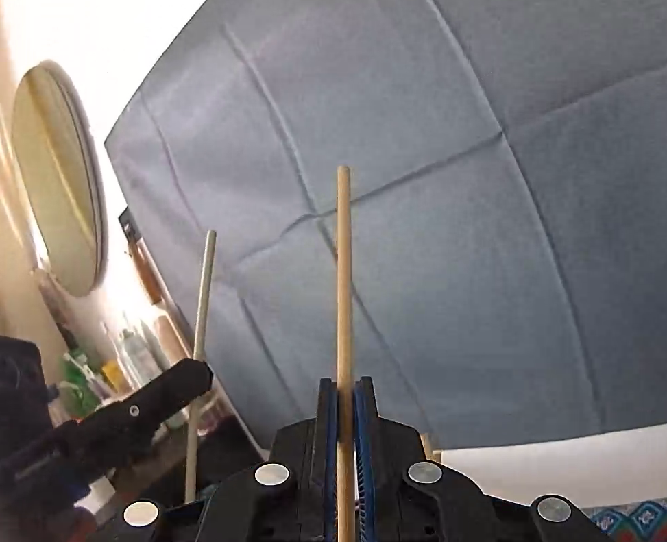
Calculate the distance from the spot at (x=11, y=371) to the spot at (x=185, y=168). Answer in millimetres. Roughly is fine.
398
Give me the depth of the spot at (x=659, y=235). Answer in millimetres. Roughly is fine.
253
Could you figure out which of the spot at (x=185, y=168) and the spot at (x=63, y=65) is farther away?
spot at (x=63, y=65)
Is the spot at (x=404, y=140) nearer the camera than the spot at (x=19, y=397), or is it the reverse?
spot at (x=19, y=397)
Need depth of the spot at (x=11, y=371) from the camera. Answer in millimetres. Roughly is fine.
197
